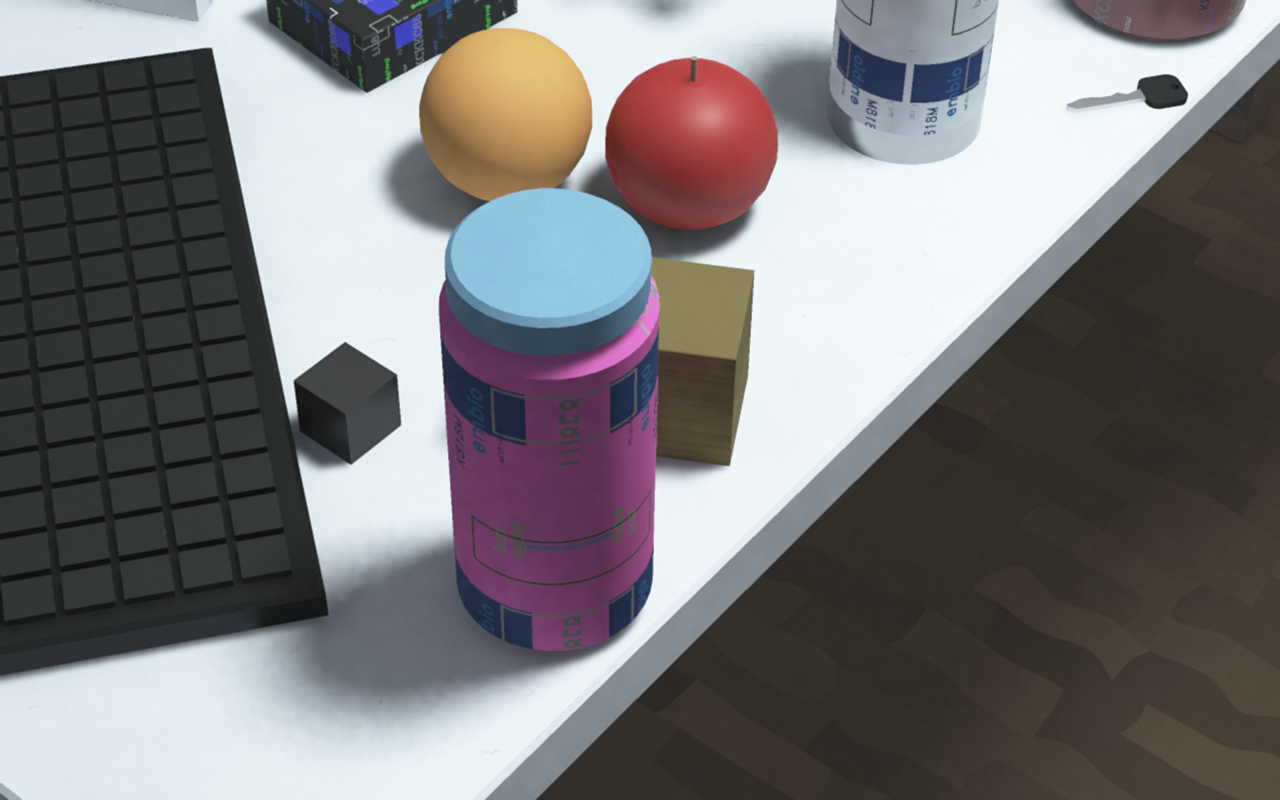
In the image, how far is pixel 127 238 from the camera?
2.963 feet

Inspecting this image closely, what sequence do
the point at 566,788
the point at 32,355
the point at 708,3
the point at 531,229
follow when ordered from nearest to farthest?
1. the point at 531,229
2. the point at 32,355
3. the point at 708,3
4. the point at 566,788

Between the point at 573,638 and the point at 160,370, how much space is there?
18.7 cm

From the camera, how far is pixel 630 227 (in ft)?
2.316

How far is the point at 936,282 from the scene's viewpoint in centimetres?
91.2

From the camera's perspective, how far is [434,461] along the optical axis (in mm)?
844

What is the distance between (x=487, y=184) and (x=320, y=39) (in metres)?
0.131

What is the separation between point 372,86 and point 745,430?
0.241 meters

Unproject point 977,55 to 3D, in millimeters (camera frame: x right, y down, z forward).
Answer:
(131, -133, 933)

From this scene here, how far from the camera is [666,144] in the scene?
0.889 meters

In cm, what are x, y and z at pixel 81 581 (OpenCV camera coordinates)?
(-18.1, 5.9, 78.1)

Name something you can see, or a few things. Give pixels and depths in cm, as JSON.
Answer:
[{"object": "jar", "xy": [551, 416], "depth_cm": 70.0}, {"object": "keyboard", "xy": [137, 374], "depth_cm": 84.8}]

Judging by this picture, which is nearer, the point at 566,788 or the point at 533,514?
the point at 533,514

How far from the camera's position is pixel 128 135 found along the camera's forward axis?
0.941 metres

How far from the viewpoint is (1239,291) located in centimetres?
212.3

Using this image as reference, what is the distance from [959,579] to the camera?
1885mm

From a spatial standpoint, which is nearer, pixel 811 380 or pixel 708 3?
pixel 811 380

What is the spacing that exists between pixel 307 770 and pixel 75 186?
28.2 centimetres
